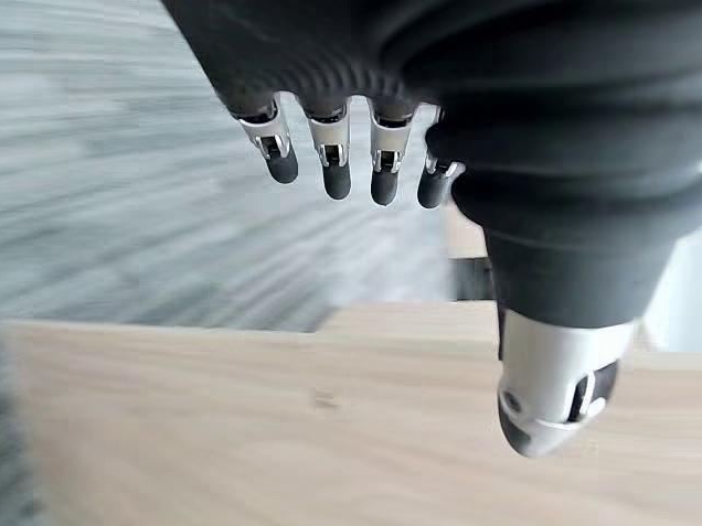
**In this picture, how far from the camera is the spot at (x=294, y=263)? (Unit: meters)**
Close to 1.00 meters.

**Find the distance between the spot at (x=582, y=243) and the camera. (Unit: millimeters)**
Its depth is about 53 millimeters.

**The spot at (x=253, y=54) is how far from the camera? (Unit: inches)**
Depth: 3 inches.

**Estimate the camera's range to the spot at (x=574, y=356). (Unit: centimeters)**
The camera is 7 centimeters from the spot at (x=574, y=356).

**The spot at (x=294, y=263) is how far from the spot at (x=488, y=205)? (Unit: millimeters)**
Somewhere around 962 millimeters.

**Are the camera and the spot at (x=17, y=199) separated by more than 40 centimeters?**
yep

